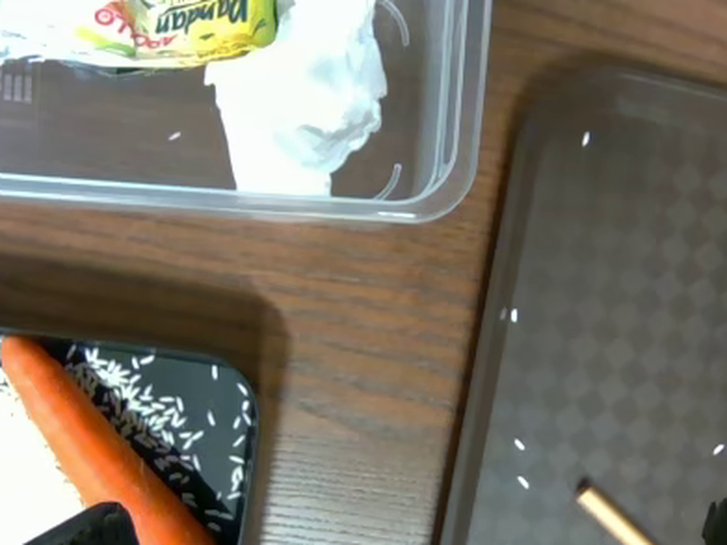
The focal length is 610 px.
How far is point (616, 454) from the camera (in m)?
0.287
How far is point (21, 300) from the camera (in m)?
0.262
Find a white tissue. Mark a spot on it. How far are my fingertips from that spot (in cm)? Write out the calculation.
Where the fingertips would meet: pixel (417, 530), depth ≈ 9.5 cm
White tissue: pixel (300, 90), depth ≈ 24.7 cm
Forward = object depth - fingertip depth = 24.7 - 9.5 = 15.2 cm
Right of the fingertips ≈ -4.9 cm
Down from the fingertips ≈ -12.6 cm
Straight-line distance = √(forward² + right² + down²) = √(15.2² + (-4.9)² + (-12.6)²) = 20.3 cm
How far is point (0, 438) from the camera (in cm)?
25.9
